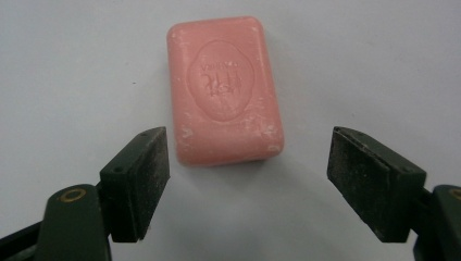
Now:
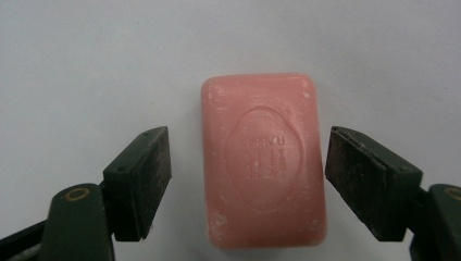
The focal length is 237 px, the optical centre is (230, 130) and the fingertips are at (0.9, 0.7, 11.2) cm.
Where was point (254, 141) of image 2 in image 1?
[212, 65]
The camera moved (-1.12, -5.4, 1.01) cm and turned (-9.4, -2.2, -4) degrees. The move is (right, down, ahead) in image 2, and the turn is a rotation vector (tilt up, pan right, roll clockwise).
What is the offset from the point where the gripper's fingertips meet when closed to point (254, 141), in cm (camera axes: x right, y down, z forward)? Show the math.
Match in image 1: (212, 65)
Lens distortion: small
Corrected for the turn = (212, 65) rotated by (9.4, 2.2, 4) degrees = (227, 20)
Parallax in y = 20 − 141 = -121 px
Pixels from centre = 20 − 130 = -110 px
Depth = (focal length × move down − pixels from centre × move ahead) ÷ parallax = (237 × (-5.4) − (-110) × 1.01) ÷ (-121) = (-1279.8 − (-111.1)) ÷ (-121) = -1168.7 ÷ (-121) = 9.7 cm
Right of the camera = (x − centre x) × depth ÷ focal length = (254 − 230) × 9.7 ÷ 237 = 1.0 cm
Down from the camera = (y − centre y) × depth ÷ focal length = (141 − 130) × 9.7 ÷ 237 = 0.5 cm
Offset = (right, down, depth) − fingertips = (1.0, 0.5, 9.7) − (0.9, 0.7, 11.2) = (0.1, -0.2, -1.5) cm
Would the fingertips close on that exact spot? yes
